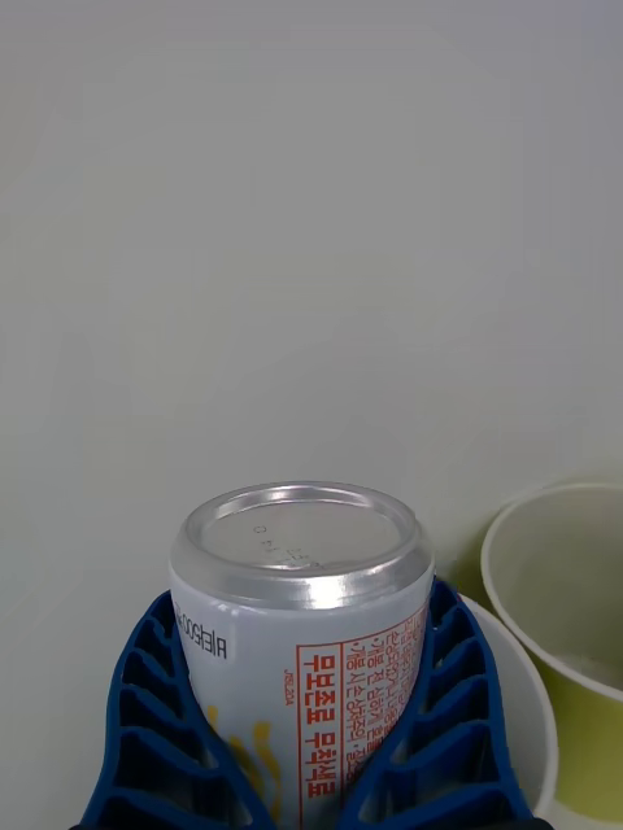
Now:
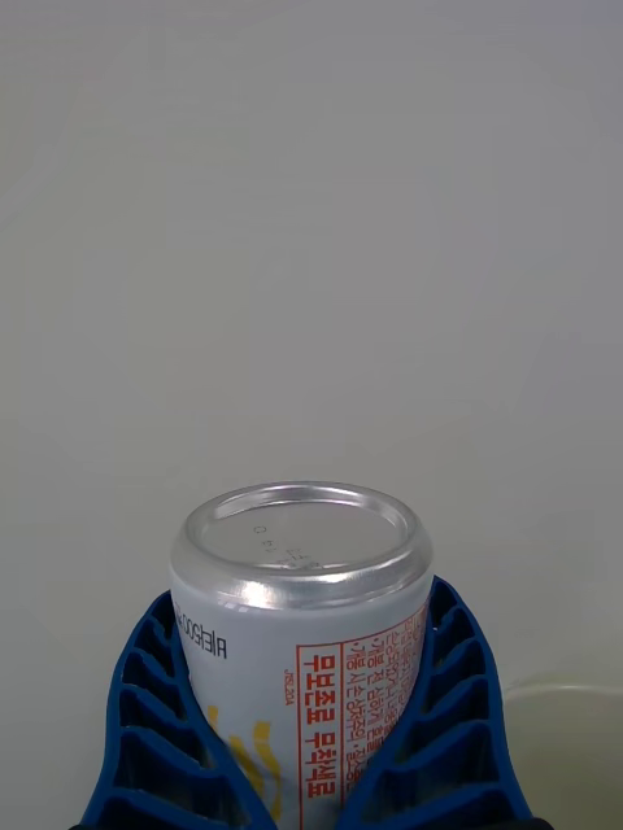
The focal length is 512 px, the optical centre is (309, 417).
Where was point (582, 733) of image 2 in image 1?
[598, 517]
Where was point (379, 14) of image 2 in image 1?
out of view
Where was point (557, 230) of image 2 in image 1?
[604, 137]
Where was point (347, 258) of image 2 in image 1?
[430, 190]
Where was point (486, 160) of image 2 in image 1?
[544, 84]
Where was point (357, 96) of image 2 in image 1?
[436, 48]
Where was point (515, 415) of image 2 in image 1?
[560, 296]
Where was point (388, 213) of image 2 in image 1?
[462, 147]
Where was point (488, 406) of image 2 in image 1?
[539, 291]
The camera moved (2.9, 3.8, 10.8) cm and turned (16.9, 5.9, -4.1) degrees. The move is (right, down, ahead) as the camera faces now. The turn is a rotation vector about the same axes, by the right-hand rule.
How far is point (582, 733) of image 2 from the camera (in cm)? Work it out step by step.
Same point in image 1: (598, 517)
Lens distortion: small
With the camera's turn undone = (598, 517) rotated by (-16.9, -5.9, 4.1) degrees = (546, 699)
Shift in x = 546 - 582 = -36 px
Pixels from centre = 546 - 309 = 237 px
Depth = (focal length * move right - pixels from centre * move ahead) / shift = (512 * 2.9 - 237 * 10.8) / (-36) = (1484.8 - 2559.6) / (-36) = -1074.8 / (-36) = 29.9 cm
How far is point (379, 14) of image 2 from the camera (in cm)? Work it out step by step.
Same point in image 1: out of view, so can't triangulate
Estimated depth: about 23.8 cm
